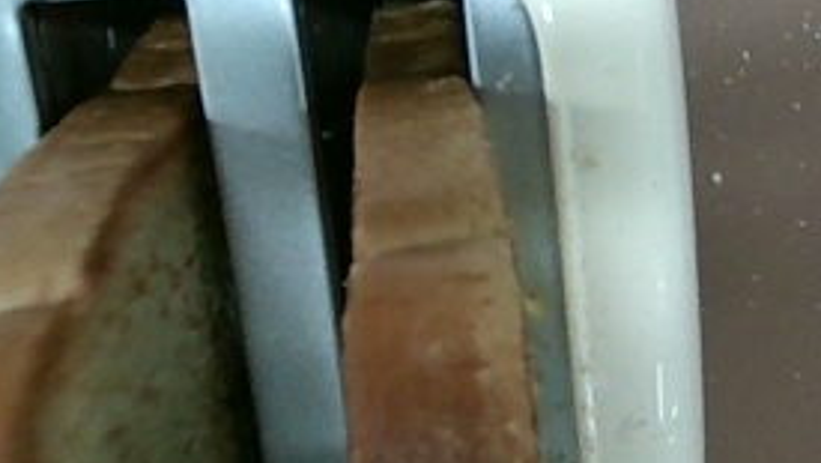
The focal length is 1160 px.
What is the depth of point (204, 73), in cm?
17.5
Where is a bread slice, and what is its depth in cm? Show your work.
Pixel: (440, 404)
Endpoints: (347, 423), (531, 413)
Span in pixels = √((531 − 347)² + (423 − 413)²) = 184 px
Physical span ≈ 1.8 cm
Distance = focal length × physical span ÷ span in pixels = 1160 × 1.8 ÷ 184 = 11.3 cm
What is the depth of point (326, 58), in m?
0.18
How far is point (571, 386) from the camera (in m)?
0.18
